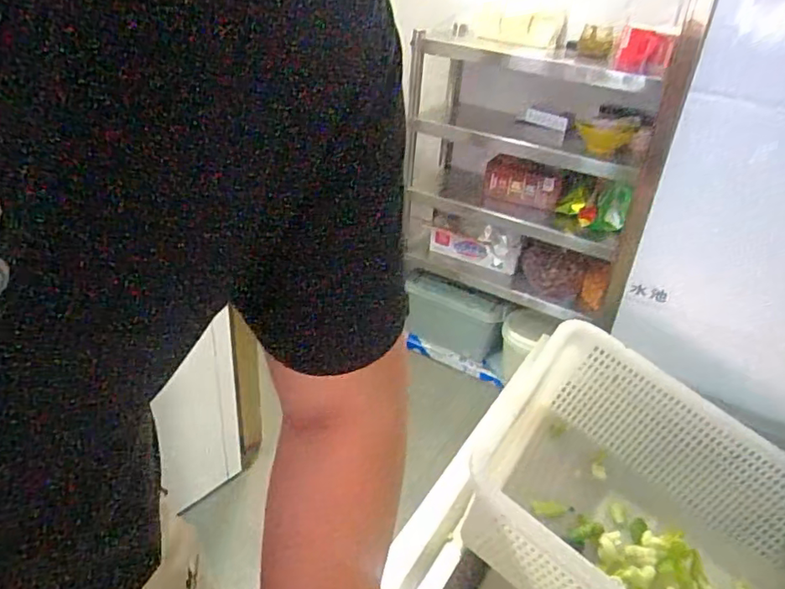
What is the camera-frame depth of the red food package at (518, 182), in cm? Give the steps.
Edge pixels: (484, 174), (561, 192)
Physical span parallel to the image plane ≈ 24.9 cm
Span in the image = √((561 - 484)² + (192 - 174)²) = 79 px
Focal length ≈ 590 px
Distance = focal length × physical span / span in the image = 590 × 24.9 / 79 = 186.0 cm
